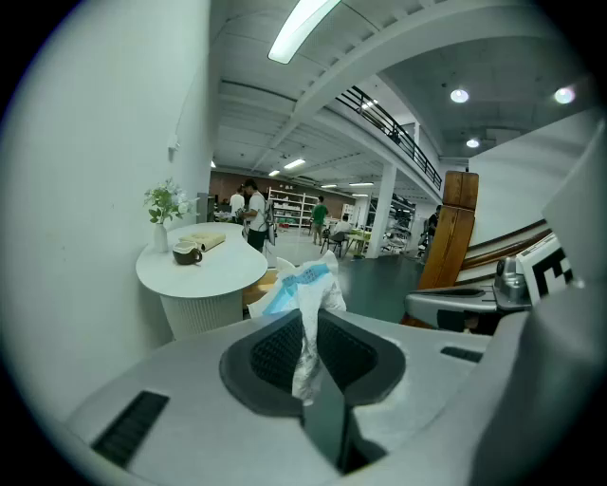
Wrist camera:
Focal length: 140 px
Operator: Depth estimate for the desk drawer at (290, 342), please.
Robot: No desk drawer in view, so I can't say.
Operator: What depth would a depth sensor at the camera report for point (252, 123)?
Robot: Somewhere near 232 cm.
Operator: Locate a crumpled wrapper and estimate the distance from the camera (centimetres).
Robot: (305, 280), 12 cm
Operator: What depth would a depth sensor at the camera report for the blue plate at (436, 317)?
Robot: I can't answer that: there isn't a blue plate in the photo.
